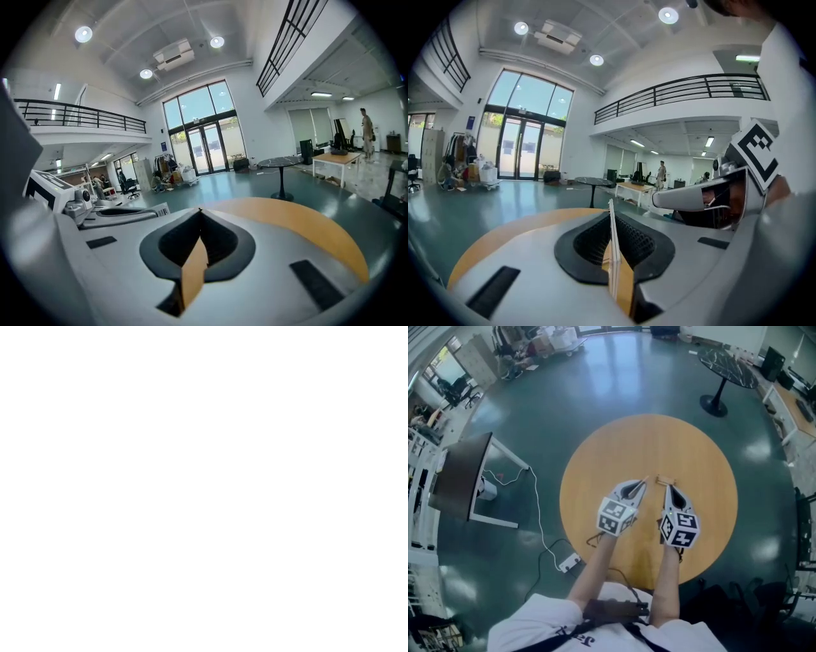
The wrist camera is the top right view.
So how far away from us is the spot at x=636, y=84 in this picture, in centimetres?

roughly 260.4 cm

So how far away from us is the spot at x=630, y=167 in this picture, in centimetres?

roughly 670.8 cm

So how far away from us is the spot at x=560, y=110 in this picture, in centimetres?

roughly 331.9 cm

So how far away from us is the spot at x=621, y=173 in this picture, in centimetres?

roughly 621.9 cm

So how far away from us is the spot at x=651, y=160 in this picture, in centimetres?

roughly 604.7 cm

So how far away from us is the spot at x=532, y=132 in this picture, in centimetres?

roughly 282.0 cm

